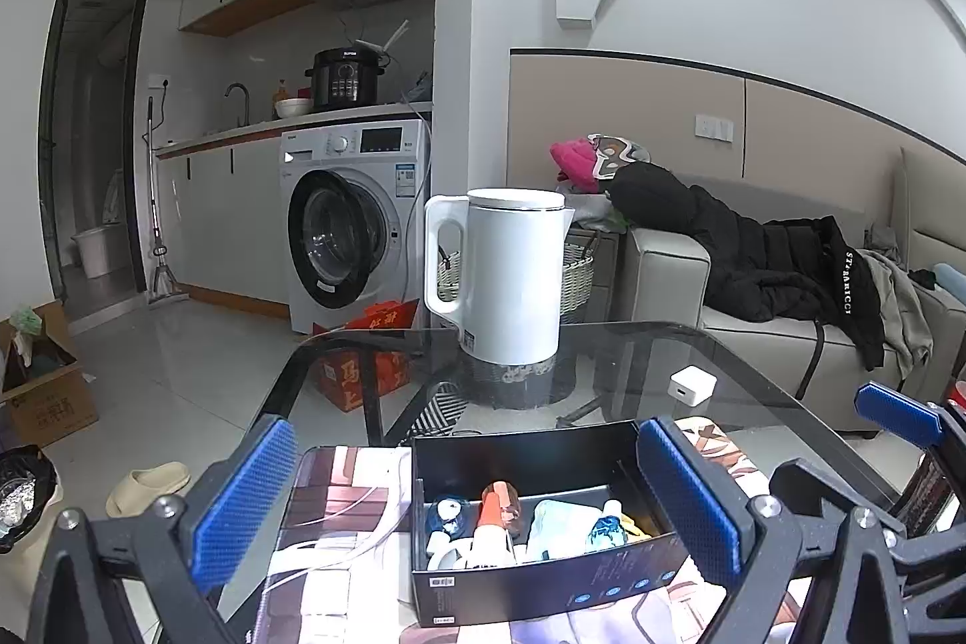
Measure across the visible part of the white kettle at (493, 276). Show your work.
True size ≈ 18.5 cm
Edge pixels: (425, 276), (561, 277)
Size in the image = √((561 - 425)² + (277 - 276)²) = 136 px
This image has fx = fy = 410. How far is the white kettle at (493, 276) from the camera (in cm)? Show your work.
Distance from the camera = focal length × true size / size in the image = 410 × 18.5 / 136 = 55.8 cm
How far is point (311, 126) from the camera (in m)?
1.41
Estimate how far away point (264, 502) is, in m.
0.08
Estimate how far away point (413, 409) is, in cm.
44.6
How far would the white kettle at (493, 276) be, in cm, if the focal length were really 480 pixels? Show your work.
Distance from the camera = focal length × true size / size in the image = 480 × 18.5 / 136 = 65.3 cm
